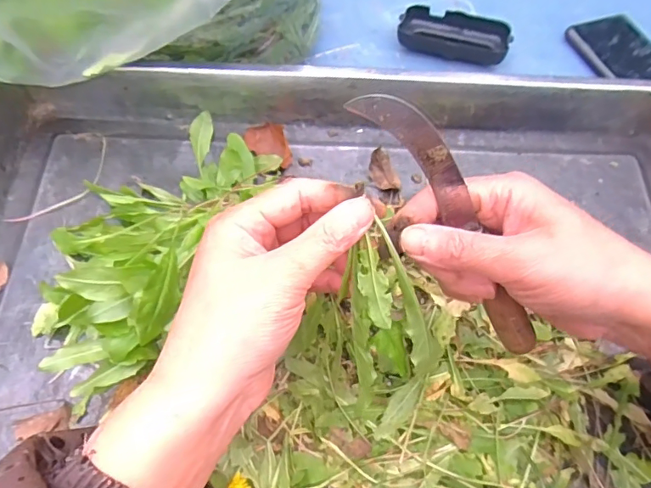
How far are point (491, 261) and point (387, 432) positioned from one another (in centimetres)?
13.8

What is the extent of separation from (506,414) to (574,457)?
4.8 centimetres

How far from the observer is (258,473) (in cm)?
30.4

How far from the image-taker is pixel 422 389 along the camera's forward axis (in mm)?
311

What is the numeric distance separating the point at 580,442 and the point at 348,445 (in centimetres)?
14.5

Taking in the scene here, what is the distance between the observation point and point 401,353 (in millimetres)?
275

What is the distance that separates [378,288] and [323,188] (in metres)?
0.058

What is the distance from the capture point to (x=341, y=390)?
0.322 meters

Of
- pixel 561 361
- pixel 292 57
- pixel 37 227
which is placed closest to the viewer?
pixel 561 361

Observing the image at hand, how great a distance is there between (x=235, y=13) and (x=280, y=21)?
53mm

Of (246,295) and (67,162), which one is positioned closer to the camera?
(246,295)

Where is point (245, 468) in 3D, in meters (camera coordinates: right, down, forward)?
(-0.049, 0.139, 0.305)

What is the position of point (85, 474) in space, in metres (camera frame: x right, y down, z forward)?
(-0.095, 0.091, 0.196)

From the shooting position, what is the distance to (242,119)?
43.7 cm

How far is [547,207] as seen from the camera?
23.6 cm

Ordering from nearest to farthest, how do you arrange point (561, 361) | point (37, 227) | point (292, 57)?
point (561, 361) → point (37, 227) → point (292, 57)

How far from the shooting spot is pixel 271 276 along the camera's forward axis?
21.5cm

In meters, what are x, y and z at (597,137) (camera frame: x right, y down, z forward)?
(0.240, -0.093, 0.435)

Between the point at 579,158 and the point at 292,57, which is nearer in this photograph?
the point at 579,158

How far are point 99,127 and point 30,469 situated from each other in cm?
31.5

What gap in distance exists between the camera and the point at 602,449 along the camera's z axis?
310 mm

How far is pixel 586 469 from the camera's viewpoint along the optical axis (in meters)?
0.300

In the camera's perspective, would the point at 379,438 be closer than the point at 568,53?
Yes
